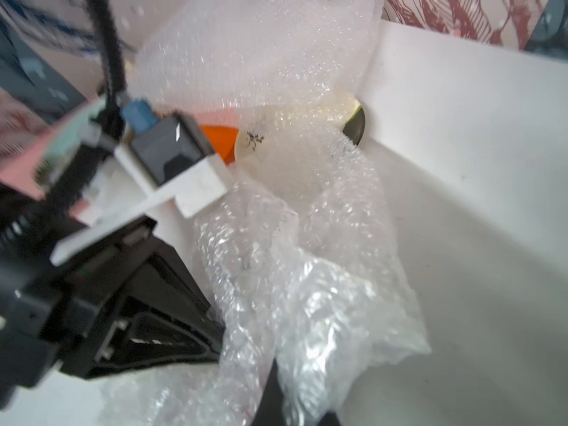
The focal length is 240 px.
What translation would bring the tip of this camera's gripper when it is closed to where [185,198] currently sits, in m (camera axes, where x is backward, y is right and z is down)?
(-0.035, -0.057, -0.057)

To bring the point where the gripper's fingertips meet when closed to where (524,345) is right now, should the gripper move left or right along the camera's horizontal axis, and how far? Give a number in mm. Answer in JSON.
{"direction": "right", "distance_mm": 145}

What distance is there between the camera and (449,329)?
157 millimetres

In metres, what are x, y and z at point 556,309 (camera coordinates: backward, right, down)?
(-0.145, 0.175, 0.058)

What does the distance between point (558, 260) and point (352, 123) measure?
191 millimetres

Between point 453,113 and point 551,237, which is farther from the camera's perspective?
point 453,113

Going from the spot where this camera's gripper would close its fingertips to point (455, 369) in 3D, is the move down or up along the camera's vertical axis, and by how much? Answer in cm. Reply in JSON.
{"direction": "down", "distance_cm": 4.2}

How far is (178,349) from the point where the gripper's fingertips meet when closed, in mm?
102

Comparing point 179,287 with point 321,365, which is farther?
point 179,287

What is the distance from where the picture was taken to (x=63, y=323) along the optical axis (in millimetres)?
114

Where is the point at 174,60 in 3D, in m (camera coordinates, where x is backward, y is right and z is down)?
(-0.358, -0.161, -0.210)

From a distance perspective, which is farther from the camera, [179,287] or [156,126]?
[179,287]

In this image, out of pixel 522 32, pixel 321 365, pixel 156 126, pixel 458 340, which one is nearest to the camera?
pixel 321 365

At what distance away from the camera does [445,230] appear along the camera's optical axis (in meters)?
0.188

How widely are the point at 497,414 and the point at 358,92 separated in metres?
0.302

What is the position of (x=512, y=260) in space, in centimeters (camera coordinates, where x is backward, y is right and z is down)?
(-16.5, 16.5, 3.2)

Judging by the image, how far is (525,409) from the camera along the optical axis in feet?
0.426

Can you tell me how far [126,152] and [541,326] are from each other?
26.0 cm

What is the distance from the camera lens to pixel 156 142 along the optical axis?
4.83 inches

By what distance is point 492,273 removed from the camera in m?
0.165

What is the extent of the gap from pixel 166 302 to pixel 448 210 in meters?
0.220

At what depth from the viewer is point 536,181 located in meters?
0.185

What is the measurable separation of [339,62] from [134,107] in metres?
0.236

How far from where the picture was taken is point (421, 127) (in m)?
0.244

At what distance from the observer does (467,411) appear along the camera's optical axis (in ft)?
0.448

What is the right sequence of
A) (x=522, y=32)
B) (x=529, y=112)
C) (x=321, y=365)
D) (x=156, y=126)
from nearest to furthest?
(x=321, y=365) → (x=156, y=126) → (x=529, y=112) → (x=522, y=32)

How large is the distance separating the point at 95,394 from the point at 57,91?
1.821 feet
